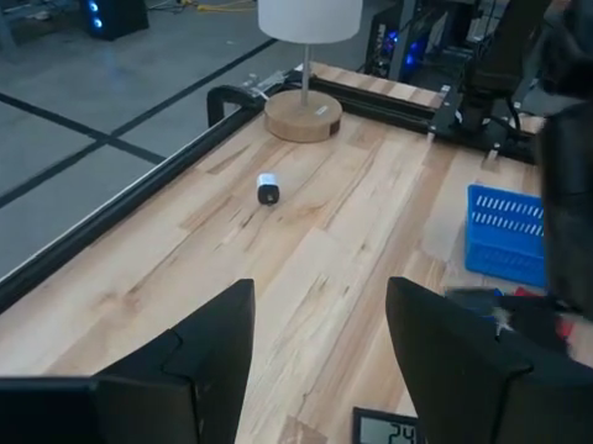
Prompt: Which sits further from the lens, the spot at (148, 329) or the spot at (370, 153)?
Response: the spot at (370, 153)

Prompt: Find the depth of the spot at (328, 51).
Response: approx. 311.5 cm

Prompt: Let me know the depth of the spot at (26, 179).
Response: approx. 200.9 cm

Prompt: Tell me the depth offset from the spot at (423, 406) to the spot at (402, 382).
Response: approx. 30.3 cm

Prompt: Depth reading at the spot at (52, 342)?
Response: approx. 40.1 cm

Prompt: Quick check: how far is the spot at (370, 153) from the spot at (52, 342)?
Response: approx. 53.0 cm

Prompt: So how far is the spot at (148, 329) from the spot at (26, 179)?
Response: approx. 203.7 cm

